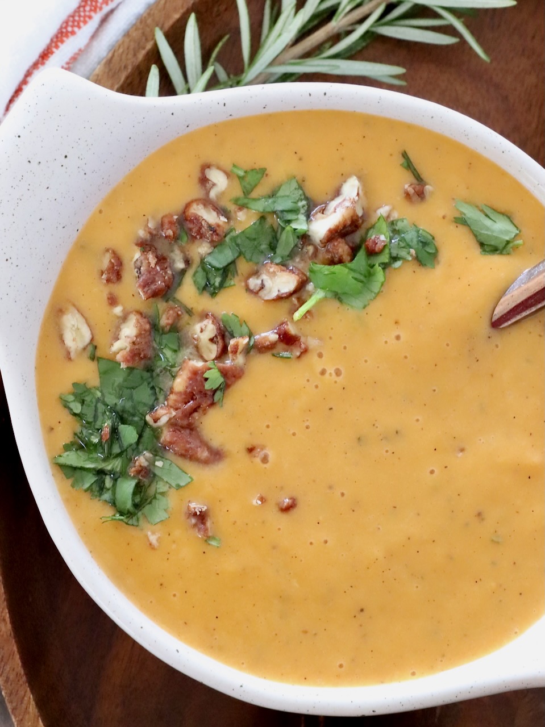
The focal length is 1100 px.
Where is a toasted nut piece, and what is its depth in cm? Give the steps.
Position in the image: (191, 393)
Edges: (150, 425), (229, 362)
Size in the image = √((229 - 150)² + (425 - 362)²) = 101 px
Real size ≈ 2.3 cm
Depth = focal length × real size / size in the image = 1100 × 2.3 / 101 = 25.0 cm
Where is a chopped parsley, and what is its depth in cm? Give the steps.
Position in the image: (119, 444)
Edges: (98, 358), (139, 522)
Size in the image = √((139 - 98)² + (522 - 358)²) = 169 px
Real size ≈ 3.9 cm
Depth = focal length × real size / size in the image = 1100 × 3.9 / 169 = 25.4 cm
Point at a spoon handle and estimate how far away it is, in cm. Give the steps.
Position in the image: (521, 297)
Edges: (495, 327), (544, 260)
Size in the image = √((544 - 495)² + (327 - 260)²) = 83 px
Real size ≈ 1.9 cm
Depth = focal length × real size / size in the image = 1100 × 1.9 / 83 = 25.2 cm
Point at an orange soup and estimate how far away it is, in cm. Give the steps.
Position in the image: (324, 408)
Edges: (246, 120), (390, 678)
Size in the image = √((390 - 246)² + (678 - 120)²) = 576 px
Real size ≈ 13.3 cm
Depth = focal length × real size / size in the image = 1100 × 13.3 / 576 = 25.4 cm
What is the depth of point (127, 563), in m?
0.255
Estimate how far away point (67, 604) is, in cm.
27.2
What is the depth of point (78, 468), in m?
0.252
